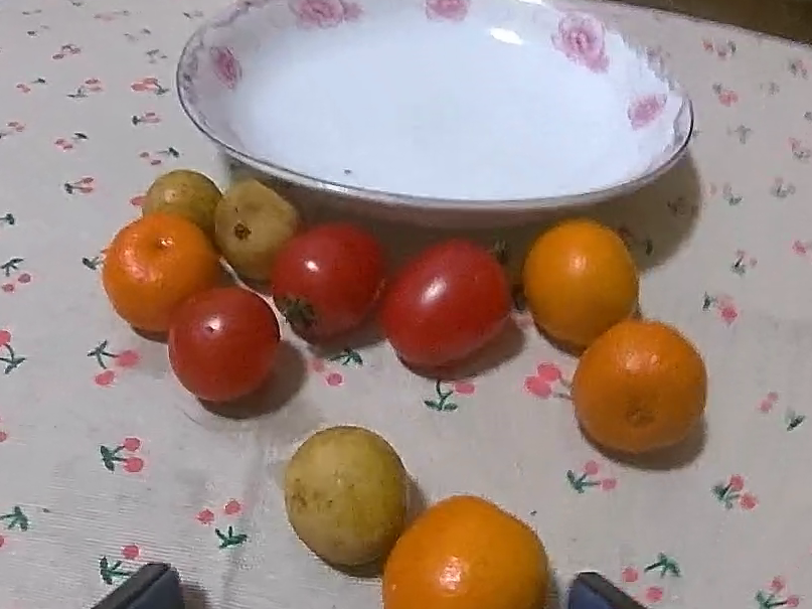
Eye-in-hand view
[request] If pixels are streamed from the bottom row upward, does the yellow-green fruit @ <343, 476> arrive before the smooth orange @ <467, 571>?
A. no
B. yes
[reply] A.
[request] To put a marker next to the yellow-green fruit @ <343, 476> on the side nearest the smooth orange @ <467, 571>, should it go on the left or right of the yellow-green fruit @ <343, 476> in the photo?
A. right
B. left
[reply] A.
[request] To make space for a caption beside the yellow-green fruit @ <343, 476>, away from the smooth orange @ <467, 571>, should the image be padded on the right or left edge?
A. right
B. left
[reply] B.
